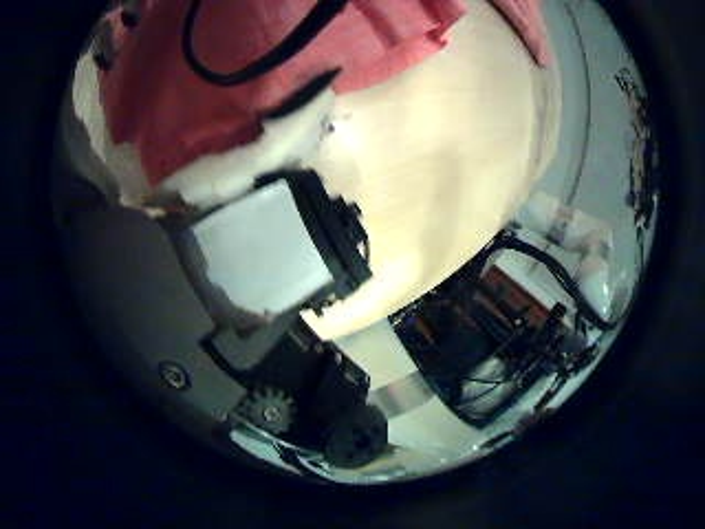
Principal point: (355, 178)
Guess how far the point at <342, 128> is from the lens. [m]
0.065 meters
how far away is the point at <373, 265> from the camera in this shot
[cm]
10.4 centimeters
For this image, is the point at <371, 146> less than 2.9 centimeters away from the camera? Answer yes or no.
no
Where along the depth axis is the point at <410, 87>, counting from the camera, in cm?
6.9 centimeters
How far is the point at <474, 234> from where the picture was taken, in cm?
15.9 centimeters
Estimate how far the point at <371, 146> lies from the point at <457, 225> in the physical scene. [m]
0.116 meters
